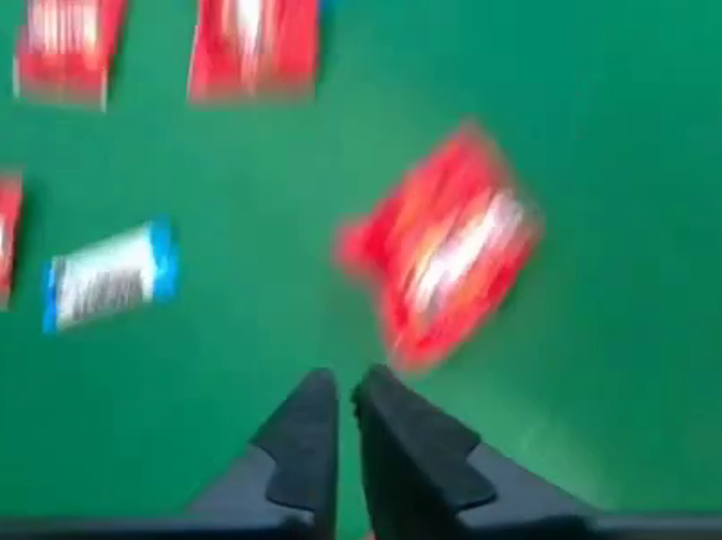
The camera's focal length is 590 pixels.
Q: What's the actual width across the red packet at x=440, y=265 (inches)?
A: 2.9
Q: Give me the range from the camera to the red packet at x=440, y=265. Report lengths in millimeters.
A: 236
